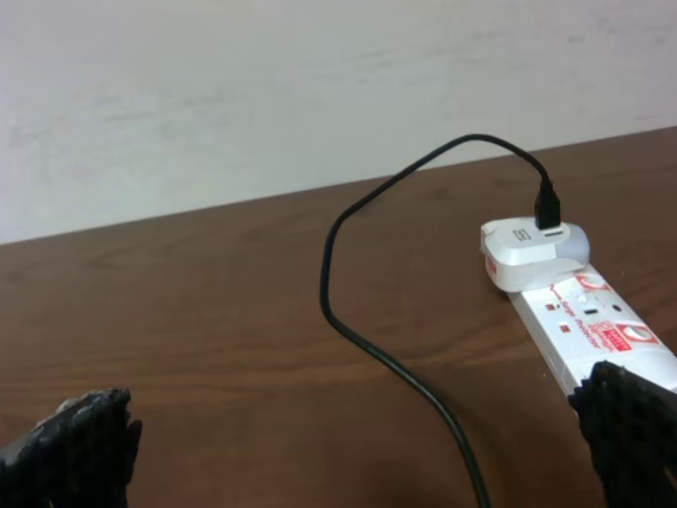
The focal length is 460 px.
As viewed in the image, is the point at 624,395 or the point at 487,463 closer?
the point at 624,395

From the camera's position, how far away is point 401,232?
0.487 m

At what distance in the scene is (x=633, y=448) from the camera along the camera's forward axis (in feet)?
0.249

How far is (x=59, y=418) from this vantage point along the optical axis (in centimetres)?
7.7

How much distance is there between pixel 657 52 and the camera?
53.7cm

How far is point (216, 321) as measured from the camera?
16.19 inches

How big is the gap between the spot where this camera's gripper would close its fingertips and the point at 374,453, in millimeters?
196

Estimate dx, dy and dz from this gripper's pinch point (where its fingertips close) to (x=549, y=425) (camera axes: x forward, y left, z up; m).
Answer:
(0.171, -0.123, -0.065)

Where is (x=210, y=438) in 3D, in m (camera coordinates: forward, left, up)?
(0.304, 0.085, -0.122)

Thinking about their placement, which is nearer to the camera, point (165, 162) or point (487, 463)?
point (487, 463)

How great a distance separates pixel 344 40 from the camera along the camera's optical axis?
528 mm

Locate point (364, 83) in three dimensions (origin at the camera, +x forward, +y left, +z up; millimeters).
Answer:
(553, -32, 206)

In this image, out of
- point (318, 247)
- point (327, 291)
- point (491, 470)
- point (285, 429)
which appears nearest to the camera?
point (491, 470)

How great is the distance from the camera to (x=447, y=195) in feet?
1.766

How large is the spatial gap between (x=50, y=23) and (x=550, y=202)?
1.853 feet

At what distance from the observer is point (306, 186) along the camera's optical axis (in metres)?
0.620

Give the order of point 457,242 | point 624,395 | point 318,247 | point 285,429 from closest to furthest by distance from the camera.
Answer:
point 624,395
point 285,429
point 457,242
point 318,247

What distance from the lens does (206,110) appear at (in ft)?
1.861

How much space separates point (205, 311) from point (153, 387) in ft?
0.303

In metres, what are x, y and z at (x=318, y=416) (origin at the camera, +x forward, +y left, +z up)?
(0.302, 0.013, -0.108)

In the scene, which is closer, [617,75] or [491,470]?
[491,470]

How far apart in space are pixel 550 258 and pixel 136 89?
0.502 m

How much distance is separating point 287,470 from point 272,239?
0.961 ft

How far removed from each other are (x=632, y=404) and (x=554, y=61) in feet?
1.860

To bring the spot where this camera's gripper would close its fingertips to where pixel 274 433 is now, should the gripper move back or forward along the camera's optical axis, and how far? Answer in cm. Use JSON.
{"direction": "forward", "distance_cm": 20.2}

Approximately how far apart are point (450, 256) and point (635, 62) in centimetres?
35.8

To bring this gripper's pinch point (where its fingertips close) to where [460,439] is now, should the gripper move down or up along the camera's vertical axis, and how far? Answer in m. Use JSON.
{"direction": "down", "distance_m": 0.074}
